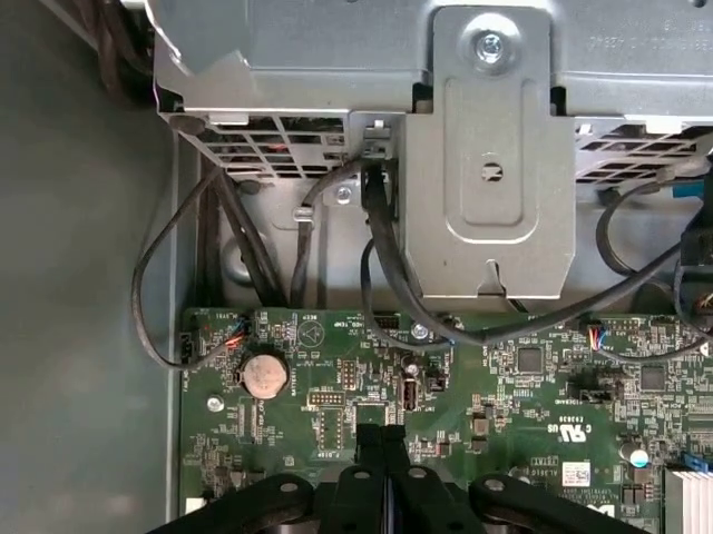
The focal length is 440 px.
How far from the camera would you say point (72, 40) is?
0.419ft

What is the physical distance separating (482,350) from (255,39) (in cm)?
15.8

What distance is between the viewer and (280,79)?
127 mm

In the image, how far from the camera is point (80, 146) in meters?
0.133

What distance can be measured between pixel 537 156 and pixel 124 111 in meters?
0.141

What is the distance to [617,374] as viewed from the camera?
0.670 ft

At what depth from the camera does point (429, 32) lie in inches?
4.99

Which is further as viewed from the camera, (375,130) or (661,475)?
(661,475)

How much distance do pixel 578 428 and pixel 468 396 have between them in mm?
54

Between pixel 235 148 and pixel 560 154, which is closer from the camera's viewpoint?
pixel 560 154

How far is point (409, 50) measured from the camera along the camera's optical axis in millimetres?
126

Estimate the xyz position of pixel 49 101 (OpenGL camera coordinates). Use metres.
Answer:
(-0.083, 0.046, -0.119)

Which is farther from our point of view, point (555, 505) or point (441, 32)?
point (441, 32)

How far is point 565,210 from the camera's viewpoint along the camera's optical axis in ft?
0.410

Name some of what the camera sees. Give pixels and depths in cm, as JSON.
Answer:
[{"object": "drive cage", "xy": [490, 167], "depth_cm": 12.5}]

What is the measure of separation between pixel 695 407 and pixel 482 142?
17.8cm

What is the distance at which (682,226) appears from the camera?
0.723 ft

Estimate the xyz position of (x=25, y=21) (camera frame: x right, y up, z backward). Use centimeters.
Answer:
(-8.2, 6.3, -10.9)
